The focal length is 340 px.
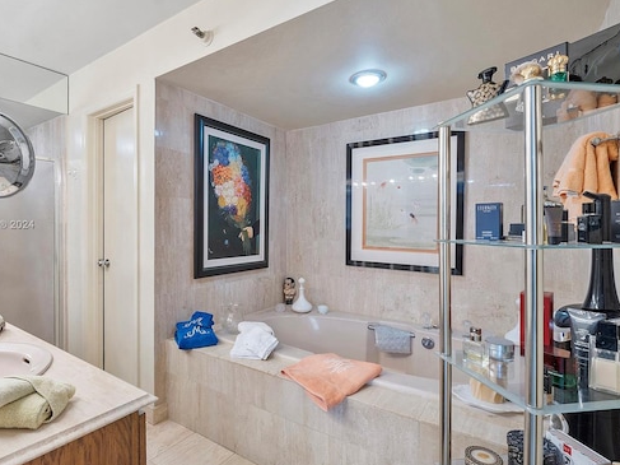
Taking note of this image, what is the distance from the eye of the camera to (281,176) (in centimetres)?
317

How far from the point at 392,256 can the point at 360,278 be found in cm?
34

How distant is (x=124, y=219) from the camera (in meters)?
2.34

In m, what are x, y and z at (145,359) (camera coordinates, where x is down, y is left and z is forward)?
(0.83, 1.07, 2.15)

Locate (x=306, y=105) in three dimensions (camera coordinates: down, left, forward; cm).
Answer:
(-94, 4, 253)

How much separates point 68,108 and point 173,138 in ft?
3.88

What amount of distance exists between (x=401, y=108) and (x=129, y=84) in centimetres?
197

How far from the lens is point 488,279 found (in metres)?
2.43

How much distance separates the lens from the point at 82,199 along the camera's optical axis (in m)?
2.46

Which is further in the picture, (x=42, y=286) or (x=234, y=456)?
(x=42, y=286)

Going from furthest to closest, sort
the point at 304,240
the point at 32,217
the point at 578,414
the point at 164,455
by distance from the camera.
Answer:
the point at 304,240, the point at 32,217, the point at 164,455, the point at 578,414

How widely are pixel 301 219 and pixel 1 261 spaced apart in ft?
7.23

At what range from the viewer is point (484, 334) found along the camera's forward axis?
2.41 m

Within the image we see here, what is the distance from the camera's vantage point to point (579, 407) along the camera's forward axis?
0.82m

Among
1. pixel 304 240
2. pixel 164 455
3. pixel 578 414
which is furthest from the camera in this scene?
pixel 304 240

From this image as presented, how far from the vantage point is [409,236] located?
8.71 feet

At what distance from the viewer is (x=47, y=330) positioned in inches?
97.4

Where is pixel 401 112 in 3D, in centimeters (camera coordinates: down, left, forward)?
(-92, -69, 269)

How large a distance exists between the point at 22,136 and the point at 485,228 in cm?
158

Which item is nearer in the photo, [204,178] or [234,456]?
[234,456]

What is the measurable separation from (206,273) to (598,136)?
213cm

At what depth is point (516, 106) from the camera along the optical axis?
980mm

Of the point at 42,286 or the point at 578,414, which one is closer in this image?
the point at 578,414
